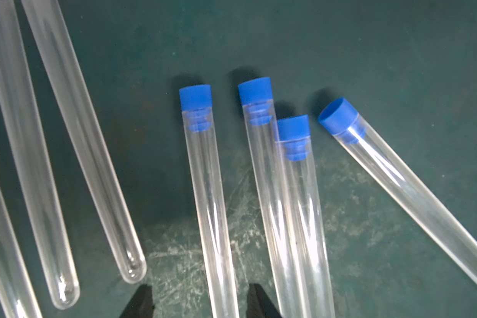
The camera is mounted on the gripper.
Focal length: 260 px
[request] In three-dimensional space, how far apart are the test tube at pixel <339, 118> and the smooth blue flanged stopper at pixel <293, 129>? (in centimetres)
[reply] About 2.2 centimetres.
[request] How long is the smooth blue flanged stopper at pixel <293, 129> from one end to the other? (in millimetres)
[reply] It comes to about 22 millimetres.
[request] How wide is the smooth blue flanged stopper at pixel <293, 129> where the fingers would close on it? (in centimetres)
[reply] Best guess: 1.4 centimetres.
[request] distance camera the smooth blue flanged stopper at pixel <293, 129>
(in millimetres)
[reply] Depth: 127 millimetres.
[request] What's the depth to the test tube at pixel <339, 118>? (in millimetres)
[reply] It's roughly 125 millimetres from the lens.
